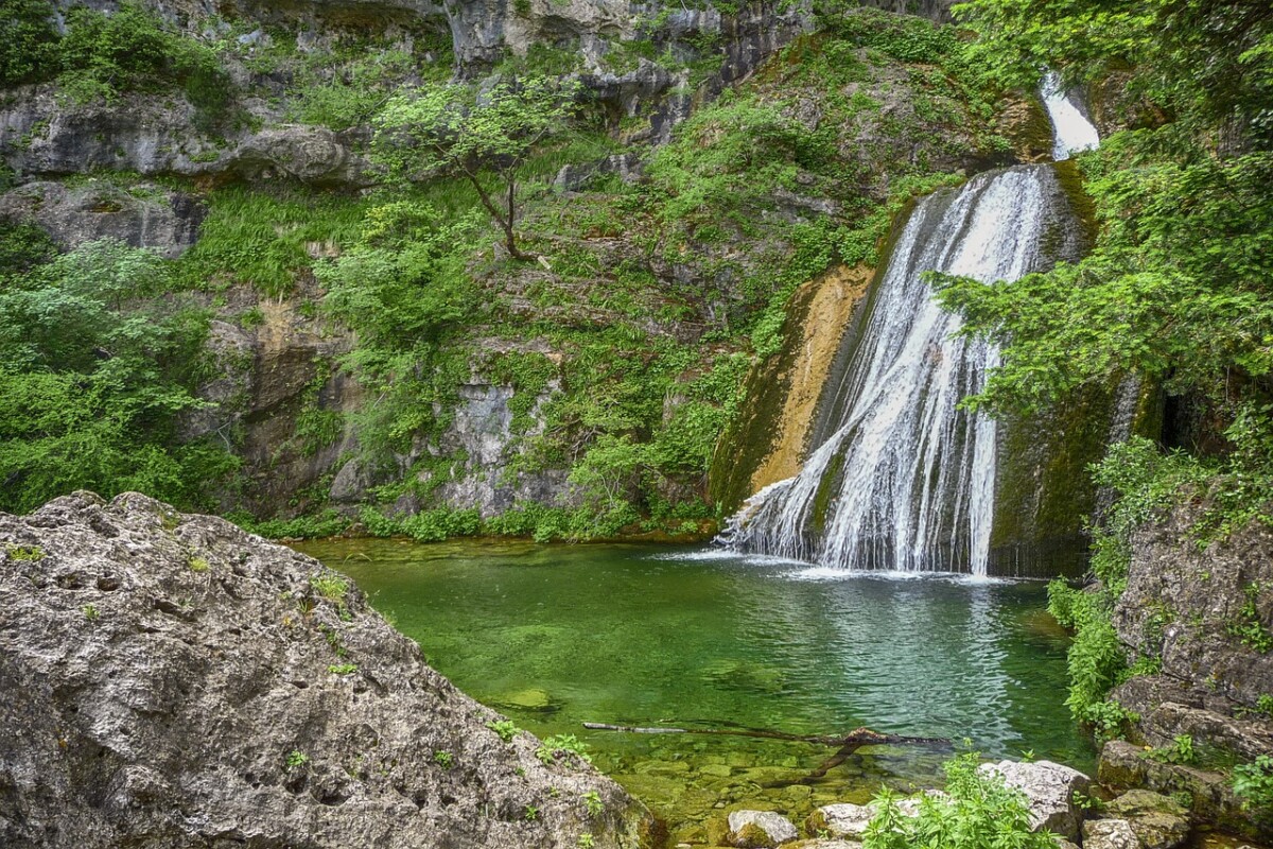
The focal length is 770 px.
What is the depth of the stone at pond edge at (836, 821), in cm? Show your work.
Edge pixels: (807, 819), (869, 822)
True size ≈ 32.9 cm
Size in the image = sqrt((869 - 807)^2 + (822 - 819)^2) = 62 px
Depth = focal length * true size / size in the image = 770 * 32.9 / 62 = 408.6 cm
